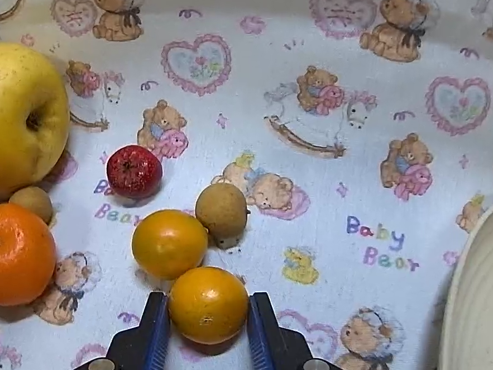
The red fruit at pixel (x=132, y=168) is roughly 2.8 centimetres across.
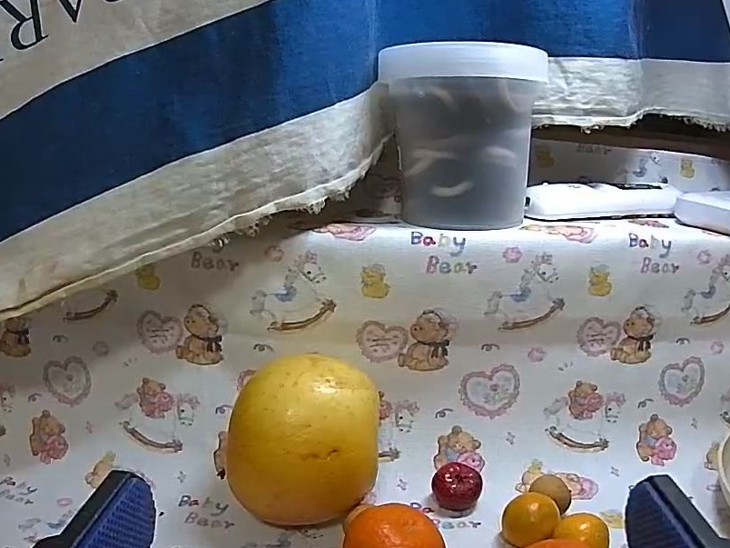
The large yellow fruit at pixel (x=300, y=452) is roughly 7.1 centimetres across.
